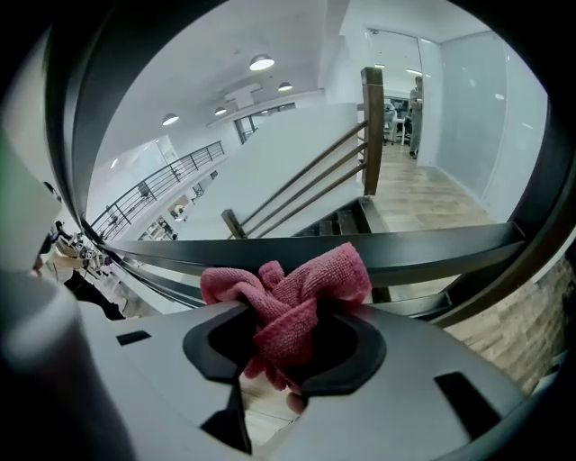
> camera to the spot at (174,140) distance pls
It's about 14 feet away.
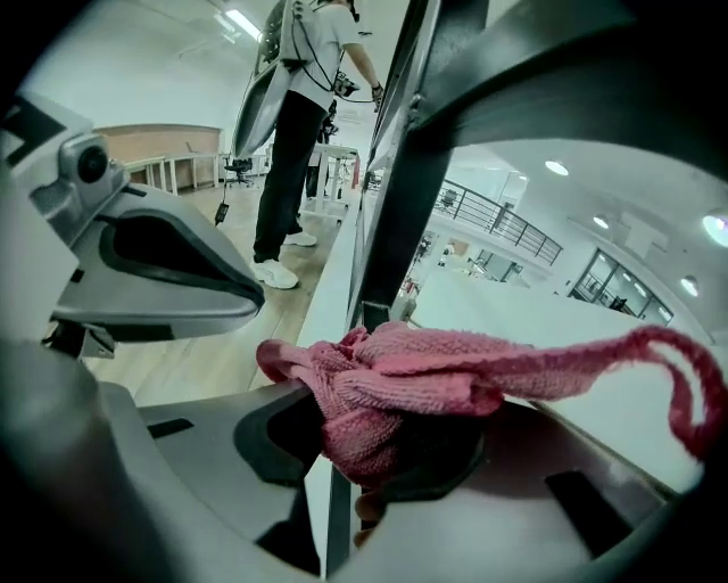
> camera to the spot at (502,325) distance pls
It's about 5 feet away.
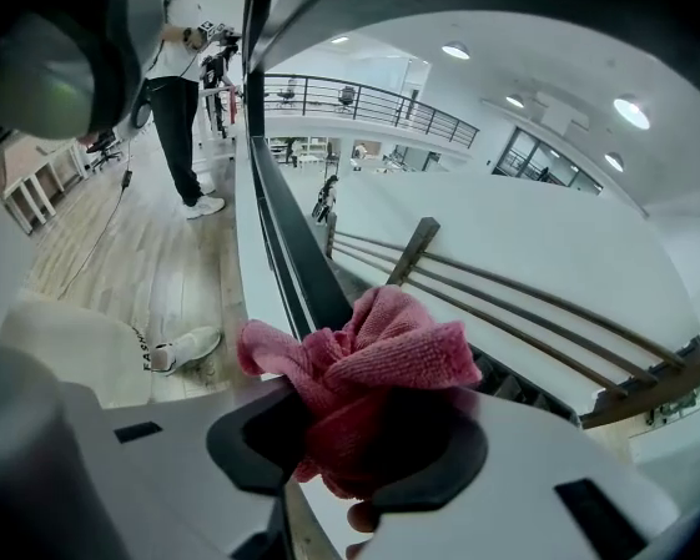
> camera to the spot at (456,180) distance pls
It's about 5 feet away.
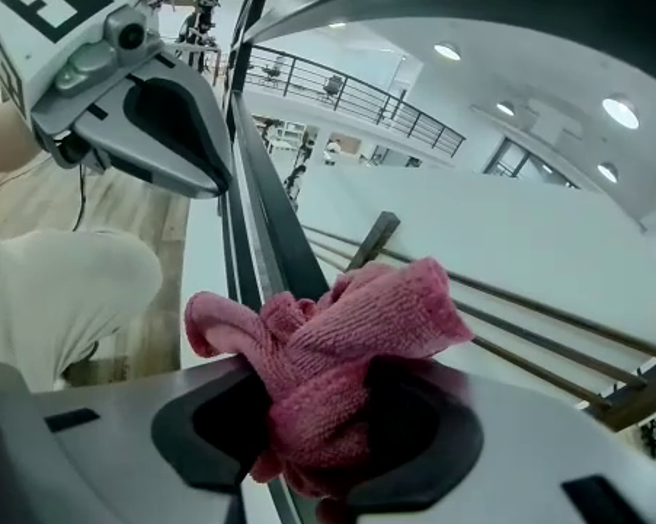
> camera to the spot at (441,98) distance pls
It's about 17 feet away.
